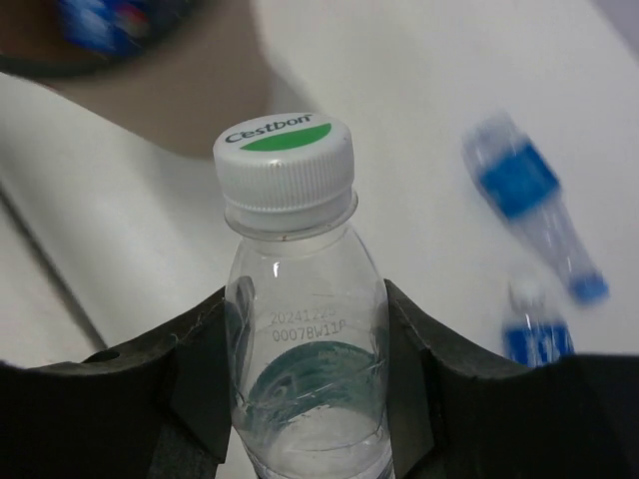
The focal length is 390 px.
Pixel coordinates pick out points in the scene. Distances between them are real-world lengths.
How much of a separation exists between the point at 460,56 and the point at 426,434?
1.616ft

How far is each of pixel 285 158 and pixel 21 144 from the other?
51.6cm

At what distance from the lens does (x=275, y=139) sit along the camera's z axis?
0.101 meters

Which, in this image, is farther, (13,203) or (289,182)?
(13,203)

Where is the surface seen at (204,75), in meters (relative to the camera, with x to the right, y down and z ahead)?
(-0.086, -0.112, 0.270)

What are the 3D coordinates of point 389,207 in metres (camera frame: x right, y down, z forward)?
(0.071, -0.034, 0.451)

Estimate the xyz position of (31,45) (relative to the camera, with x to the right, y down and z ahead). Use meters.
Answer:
(-0.215, -0.139, 0.281)

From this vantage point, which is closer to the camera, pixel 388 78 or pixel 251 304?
pixel 251 304

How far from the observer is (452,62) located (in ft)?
1.520

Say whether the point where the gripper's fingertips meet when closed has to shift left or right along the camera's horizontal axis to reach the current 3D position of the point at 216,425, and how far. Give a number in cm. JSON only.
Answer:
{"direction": "left", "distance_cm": 2.3}

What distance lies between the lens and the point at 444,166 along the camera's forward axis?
0.454 metres

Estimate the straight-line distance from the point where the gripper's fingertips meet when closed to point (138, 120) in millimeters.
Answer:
219

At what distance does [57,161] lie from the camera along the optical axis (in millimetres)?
457

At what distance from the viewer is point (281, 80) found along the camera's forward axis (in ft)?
1.516

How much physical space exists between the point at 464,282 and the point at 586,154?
21.1cm

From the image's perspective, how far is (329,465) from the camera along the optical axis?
0.390ft

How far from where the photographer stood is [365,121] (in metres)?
0.458

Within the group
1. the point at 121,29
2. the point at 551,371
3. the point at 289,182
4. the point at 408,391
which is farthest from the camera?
the point at 121,29

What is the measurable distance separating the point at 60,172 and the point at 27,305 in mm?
158

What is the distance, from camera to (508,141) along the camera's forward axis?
1.436 feet

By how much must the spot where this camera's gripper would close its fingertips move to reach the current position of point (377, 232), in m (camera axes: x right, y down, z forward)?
(0.062, -0.025, 0.300)

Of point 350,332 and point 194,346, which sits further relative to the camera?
point 350,332

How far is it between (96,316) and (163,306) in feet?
0.255

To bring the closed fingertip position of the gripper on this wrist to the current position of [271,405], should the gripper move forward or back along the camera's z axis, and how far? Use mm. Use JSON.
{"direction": "back", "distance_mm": 34}

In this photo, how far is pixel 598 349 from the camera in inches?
17.27

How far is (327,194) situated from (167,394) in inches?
2.26

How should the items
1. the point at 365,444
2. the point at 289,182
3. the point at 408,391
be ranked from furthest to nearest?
1. the point at 365,444
2. the point at 289,182
3. the point at 408,391
